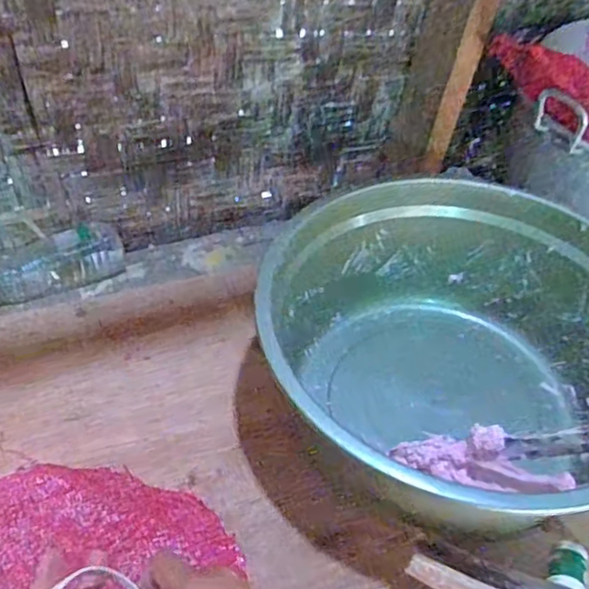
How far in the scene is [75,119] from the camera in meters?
0.849

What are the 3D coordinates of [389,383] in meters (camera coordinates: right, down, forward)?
(0.116, 0.111, 0.773)

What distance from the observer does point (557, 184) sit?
0.873 m

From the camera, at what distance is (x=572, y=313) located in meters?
0.752

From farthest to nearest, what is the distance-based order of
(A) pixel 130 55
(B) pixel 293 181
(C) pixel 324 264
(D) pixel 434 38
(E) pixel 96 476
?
(B) pixel 293 181 > (D) pixel 434 38 > (A) pixel 130 55 > (C) pixel 324 264 > (E) pixel 96 476

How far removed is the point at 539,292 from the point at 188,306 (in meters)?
0.433

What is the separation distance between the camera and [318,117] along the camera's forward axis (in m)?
0.986

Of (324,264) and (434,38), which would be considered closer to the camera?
(324,264)

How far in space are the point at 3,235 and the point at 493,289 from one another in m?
0.670

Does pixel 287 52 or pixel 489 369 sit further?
pixel 287 52

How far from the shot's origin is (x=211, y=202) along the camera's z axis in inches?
40.08

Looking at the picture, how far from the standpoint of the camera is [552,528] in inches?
24.31

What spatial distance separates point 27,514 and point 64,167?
0.489 metres

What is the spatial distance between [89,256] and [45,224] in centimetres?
7.4

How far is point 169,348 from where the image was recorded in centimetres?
76.7

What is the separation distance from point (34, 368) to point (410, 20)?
0.677 m

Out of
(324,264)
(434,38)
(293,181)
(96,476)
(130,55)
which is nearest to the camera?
(96,476)

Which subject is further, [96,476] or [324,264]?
[324,264]

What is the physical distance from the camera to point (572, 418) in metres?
0.732

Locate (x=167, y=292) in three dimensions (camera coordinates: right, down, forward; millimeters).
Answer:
(-163, 0, 814)

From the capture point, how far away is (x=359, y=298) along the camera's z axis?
80.3 centimetres

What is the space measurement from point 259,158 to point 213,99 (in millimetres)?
123

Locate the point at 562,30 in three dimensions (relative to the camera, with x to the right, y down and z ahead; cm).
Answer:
(35.7, -34.6, 92.1)
